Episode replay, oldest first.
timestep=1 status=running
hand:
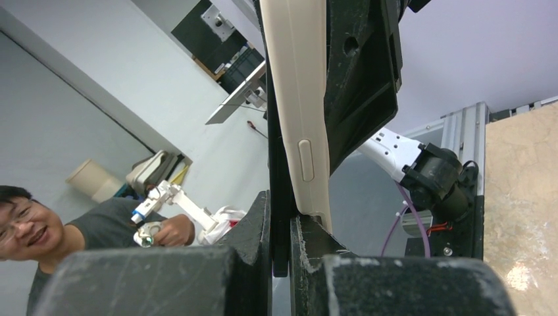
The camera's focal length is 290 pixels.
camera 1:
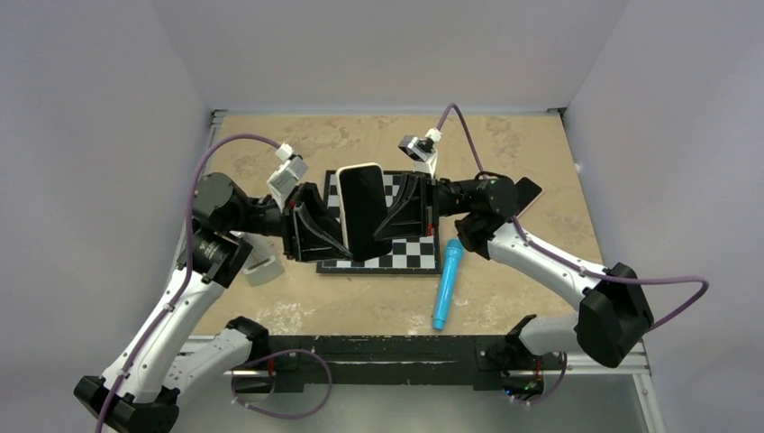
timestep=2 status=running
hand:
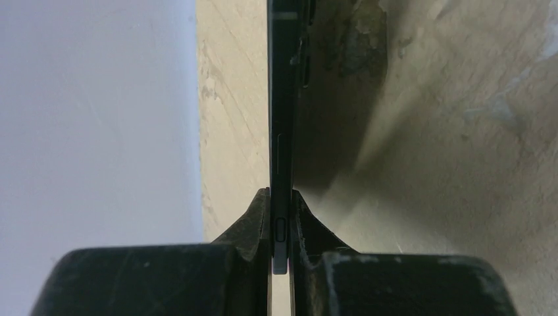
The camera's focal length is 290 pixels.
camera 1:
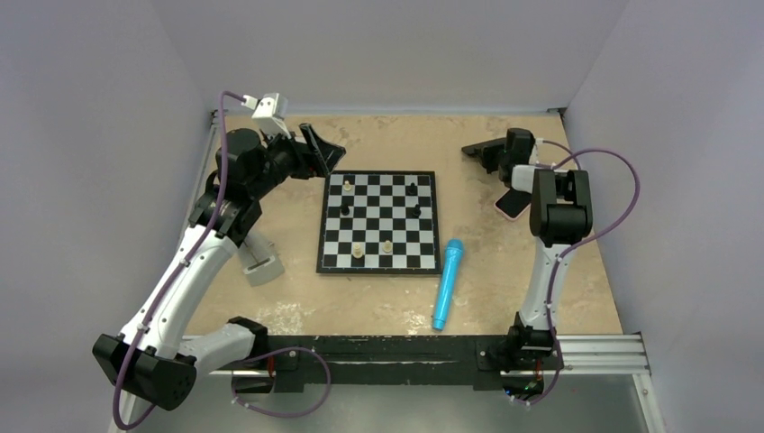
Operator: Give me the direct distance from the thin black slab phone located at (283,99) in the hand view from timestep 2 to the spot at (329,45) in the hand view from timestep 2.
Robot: 0.057 m
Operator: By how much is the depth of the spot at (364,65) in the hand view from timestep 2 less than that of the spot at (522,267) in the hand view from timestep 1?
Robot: 0.281 m
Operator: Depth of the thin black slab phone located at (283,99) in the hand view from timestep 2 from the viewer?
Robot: 0.076 m
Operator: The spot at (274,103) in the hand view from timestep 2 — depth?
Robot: 0.076 m
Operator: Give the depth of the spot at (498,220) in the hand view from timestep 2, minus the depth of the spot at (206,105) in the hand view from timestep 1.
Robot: -2.778 m
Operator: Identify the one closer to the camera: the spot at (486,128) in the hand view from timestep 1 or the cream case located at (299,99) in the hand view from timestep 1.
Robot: the cream case located at (299,99) in the hand view from timestep 1
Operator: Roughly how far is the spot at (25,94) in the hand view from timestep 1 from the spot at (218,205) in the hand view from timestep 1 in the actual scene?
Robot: 1.721 m
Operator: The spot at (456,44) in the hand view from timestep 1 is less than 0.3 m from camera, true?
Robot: no
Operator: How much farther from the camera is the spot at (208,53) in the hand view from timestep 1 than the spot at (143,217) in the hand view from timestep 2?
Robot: 0.663 m
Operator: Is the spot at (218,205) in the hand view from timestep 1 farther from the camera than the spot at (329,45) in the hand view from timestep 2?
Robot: yes
